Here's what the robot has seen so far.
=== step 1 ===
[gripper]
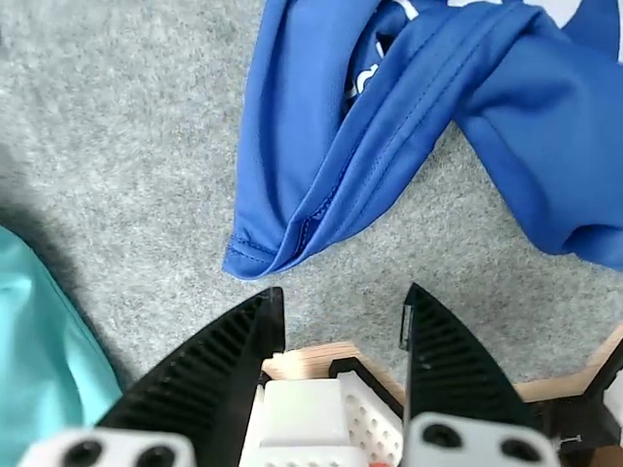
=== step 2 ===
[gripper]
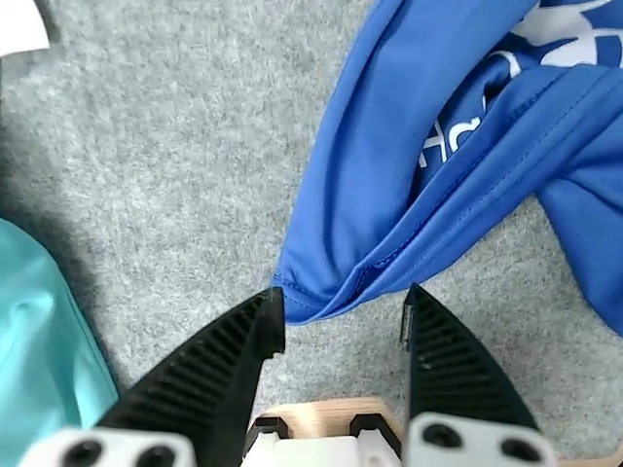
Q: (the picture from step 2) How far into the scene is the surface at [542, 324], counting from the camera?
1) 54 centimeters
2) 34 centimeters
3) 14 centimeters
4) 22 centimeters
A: 4)
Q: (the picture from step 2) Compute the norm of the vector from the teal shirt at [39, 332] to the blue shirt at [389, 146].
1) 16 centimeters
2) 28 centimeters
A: 1)
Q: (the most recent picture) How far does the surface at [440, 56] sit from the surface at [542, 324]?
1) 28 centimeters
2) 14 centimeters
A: 2)
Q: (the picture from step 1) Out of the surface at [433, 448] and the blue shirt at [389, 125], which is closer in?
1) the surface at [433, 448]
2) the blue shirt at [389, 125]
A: 1)
